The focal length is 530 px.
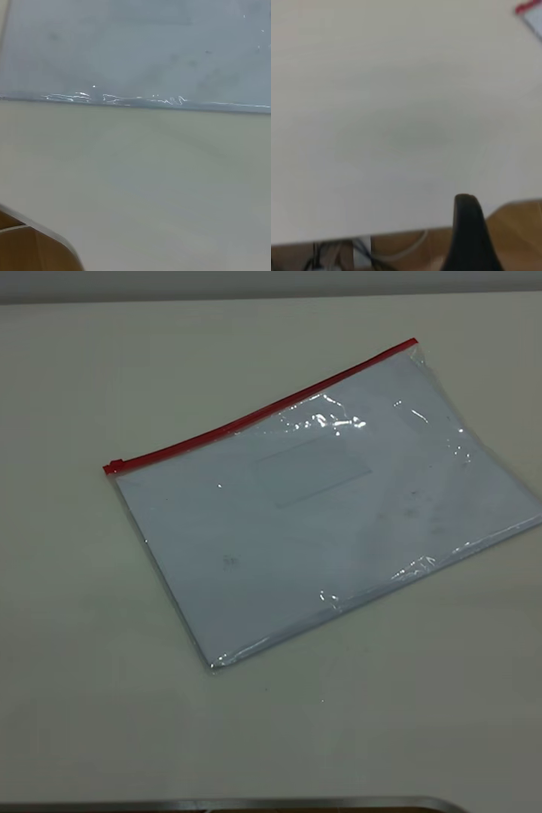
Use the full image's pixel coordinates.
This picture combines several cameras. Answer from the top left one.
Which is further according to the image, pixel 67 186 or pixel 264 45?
pixel 264 45

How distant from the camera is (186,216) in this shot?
0.50m

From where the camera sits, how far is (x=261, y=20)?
620mm

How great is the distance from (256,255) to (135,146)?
6.09 inches

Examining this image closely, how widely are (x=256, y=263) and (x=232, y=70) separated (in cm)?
21.3

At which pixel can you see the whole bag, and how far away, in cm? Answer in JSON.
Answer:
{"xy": [149, 26], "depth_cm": 60.9}

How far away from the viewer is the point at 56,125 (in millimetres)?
542

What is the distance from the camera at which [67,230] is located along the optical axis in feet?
1.60

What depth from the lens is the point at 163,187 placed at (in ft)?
1.68

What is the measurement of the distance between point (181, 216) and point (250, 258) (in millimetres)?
72

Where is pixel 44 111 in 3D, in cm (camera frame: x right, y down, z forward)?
(-9.2, -2.5, 55.0)

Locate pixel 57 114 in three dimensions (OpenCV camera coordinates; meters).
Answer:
(-0.079, -0.021, 0.548)

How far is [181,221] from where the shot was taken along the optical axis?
0.49m

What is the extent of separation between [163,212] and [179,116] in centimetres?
10.7

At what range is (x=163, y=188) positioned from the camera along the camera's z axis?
1.678ft

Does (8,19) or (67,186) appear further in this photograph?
(8,19)

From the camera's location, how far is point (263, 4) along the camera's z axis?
63.3 centimetres
